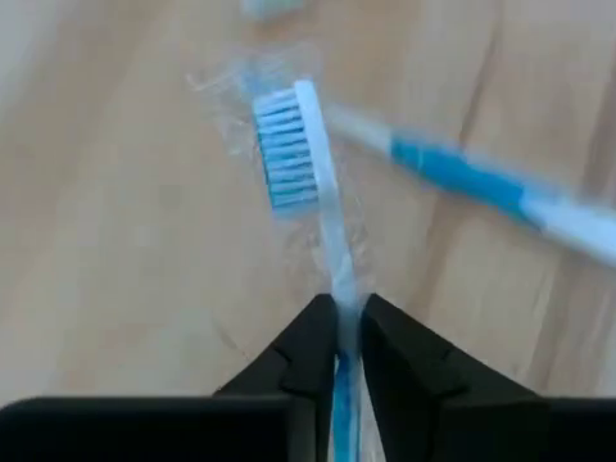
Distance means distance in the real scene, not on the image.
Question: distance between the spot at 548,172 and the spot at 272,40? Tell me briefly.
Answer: About 120 millimetres apart.

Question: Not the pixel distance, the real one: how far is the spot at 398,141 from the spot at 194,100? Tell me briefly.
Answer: Around 83 millimetres, point to point.

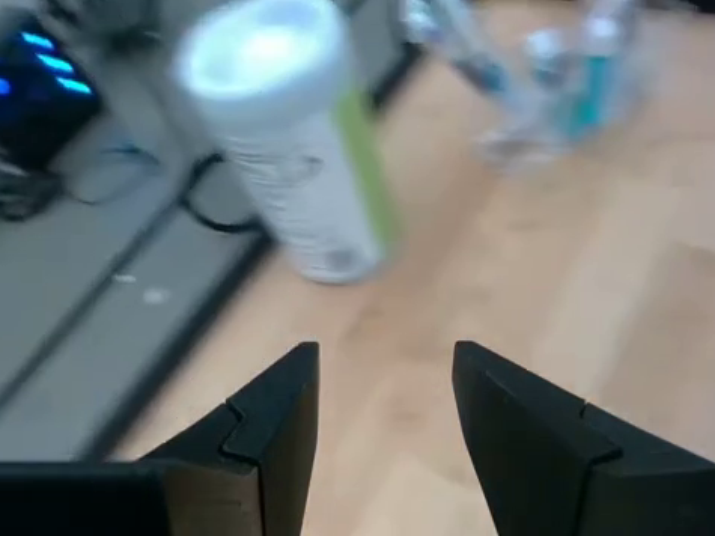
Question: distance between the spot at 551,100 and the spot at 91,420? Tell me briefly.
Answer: About 1485 millimetres apart.

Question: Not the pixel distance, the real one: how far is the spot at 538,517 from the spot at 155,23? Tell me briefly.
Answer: Around 2969 millimetres, point to point.

